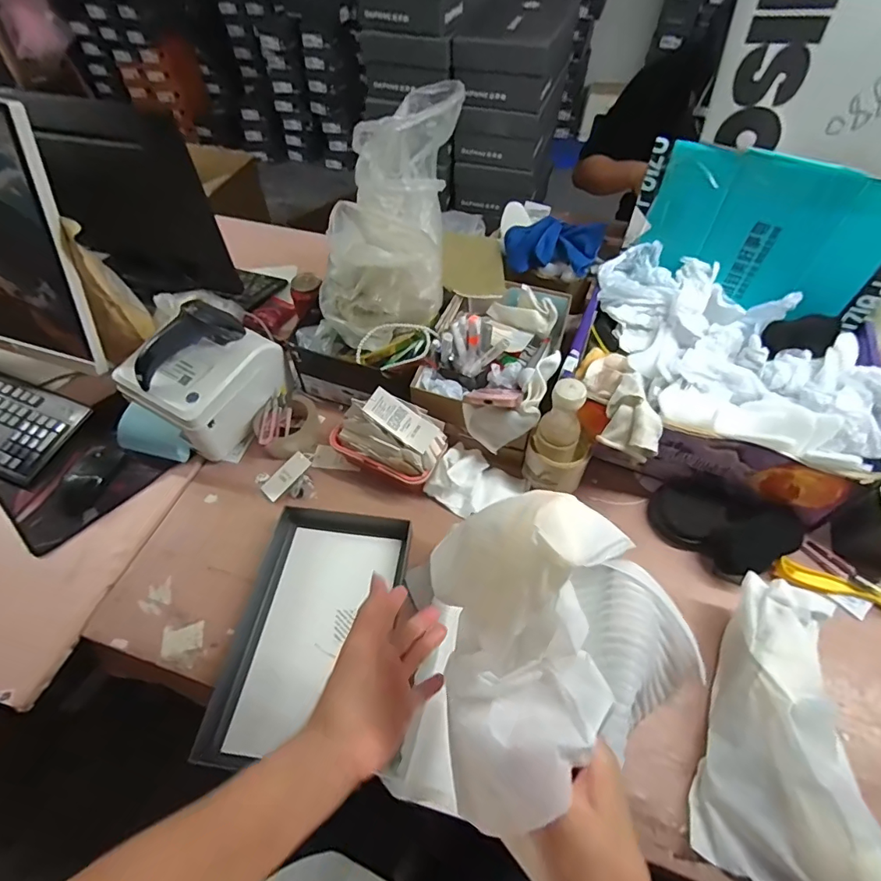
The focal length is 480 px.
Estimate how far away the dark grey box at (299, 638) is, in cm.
59.1
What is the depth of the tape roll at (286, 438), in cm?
76.7
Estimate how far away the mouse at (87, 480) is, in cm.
71.5
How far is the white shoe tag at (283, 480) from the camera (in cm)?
72.4
